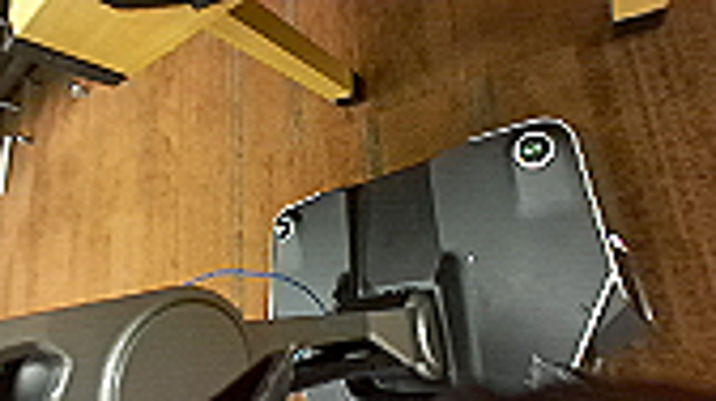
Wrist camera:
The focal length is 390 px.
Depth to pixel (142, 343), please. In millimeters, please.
243mm, roughly.

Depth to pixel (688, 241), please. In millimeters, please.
652mm, roughly.

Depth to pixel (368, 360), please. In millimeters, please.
471mm, roughly.

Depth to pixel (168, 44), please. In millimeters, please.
546mm, roughly.

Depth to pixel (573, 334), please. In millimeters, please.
481mm, roughly.

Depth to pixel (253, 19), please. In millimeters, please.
805mm, roughly.

